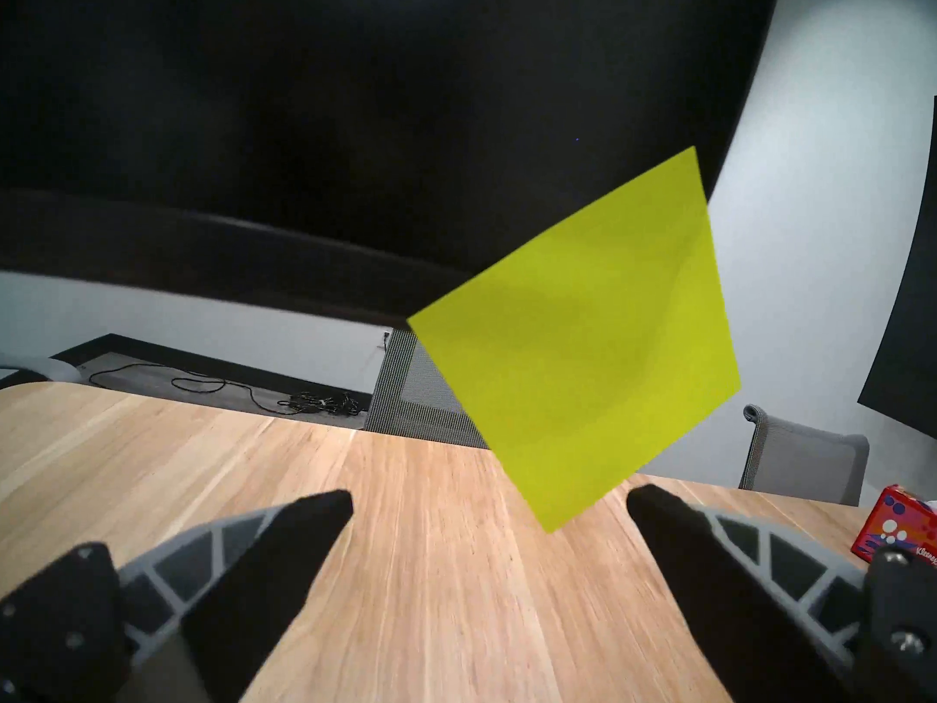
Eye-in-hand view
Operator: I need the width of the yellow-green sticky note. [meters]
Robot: 0.074 m.
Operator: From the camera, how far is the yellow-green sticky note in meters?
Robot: 0.103 m.
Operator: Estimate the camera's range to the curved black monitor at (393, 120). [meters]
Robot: 0.065 m.
